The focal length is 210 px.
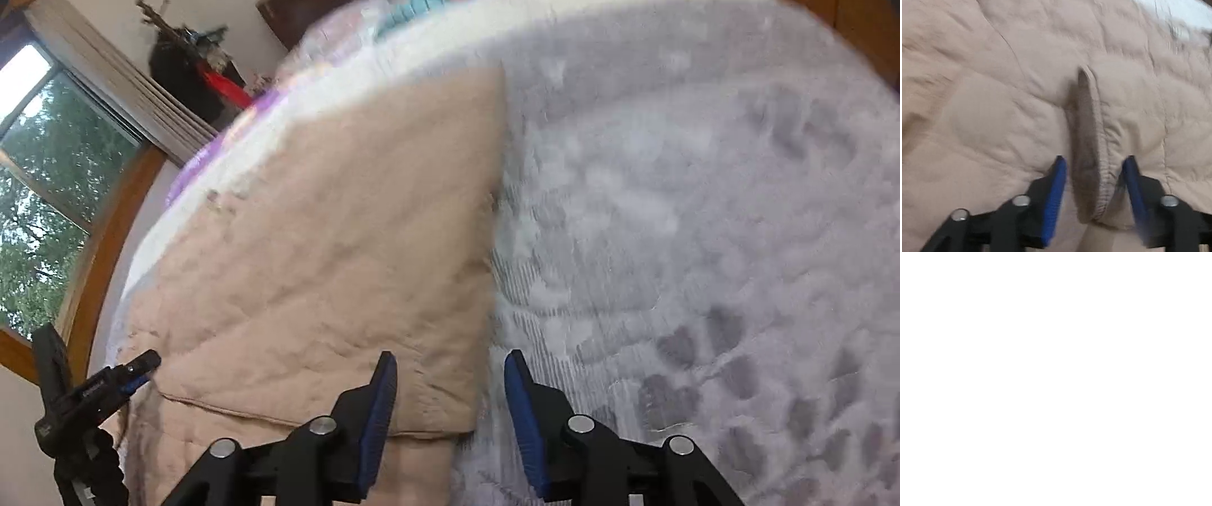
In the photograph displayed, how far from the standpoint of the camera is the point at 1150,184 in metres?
0.090

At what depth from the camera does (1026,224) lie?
0.241ft

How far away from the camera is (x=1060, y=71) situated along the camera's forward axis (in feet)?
0.551

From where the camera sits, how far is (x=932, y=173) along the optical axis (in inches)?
4.65

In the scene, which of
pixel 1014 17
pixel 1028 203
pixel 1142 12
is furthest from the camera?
pixel 1142 12

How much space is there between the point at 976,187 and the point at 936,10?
7.19 inches

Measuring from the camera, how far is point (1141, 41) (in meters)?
0.206

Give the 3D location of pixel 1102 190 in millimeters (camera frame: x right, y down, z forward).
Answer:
(26, 39, 118)

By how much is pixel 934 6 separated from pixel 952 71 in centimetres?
10.2

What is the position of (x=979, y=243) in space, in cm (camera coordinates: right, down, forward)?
(-3.3, 4.7, 7.1)

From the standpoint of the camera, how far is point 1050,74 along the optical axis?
165mm

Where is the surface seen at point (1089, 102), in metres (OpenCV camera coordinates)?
(0.022, -0.016, 0.140)

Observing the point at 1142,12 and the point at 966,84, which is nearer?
the point at 966,84

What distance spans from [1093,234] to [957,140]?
0.107 m

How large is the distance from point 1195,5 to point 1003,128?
45.7cm

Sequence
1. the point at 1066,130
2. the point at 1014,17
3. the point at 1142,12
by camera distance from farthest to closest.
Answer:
the point at 1142,12 > the point at 1014,17 > the point at 1066,130

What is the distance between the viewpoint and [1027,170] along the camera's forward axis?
0.133 m

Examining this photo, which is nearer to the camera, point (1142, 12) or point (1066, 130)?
point (1066, 130)

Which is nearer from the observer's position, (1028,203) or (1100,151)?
(1028,203)

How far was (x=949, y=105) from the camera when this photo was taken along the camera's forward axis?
0.139 metres

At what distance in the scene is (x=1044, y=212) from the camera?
0.259ft

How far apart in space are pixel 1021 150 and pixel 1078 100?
0.173 feet

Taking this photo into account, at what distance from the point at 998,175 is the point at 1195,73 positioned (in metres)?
0.238
